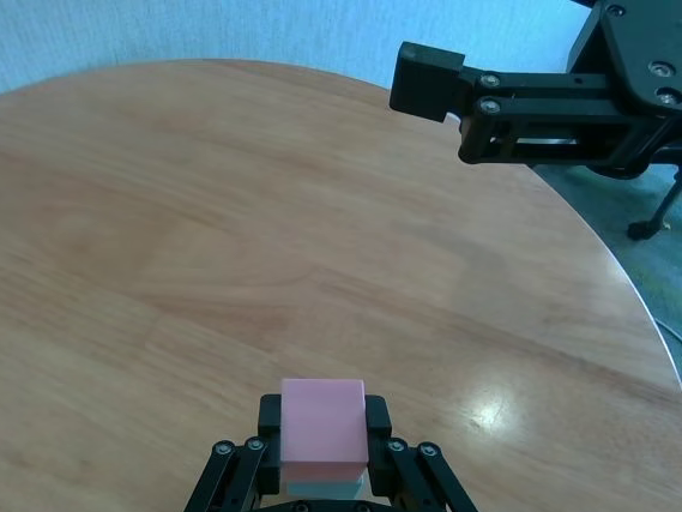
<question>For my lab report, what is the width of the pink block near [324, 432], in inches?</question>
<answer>1.1 in</answer>
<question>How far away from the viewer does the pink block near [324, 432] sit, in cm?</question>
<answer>15.6 cm</answer>
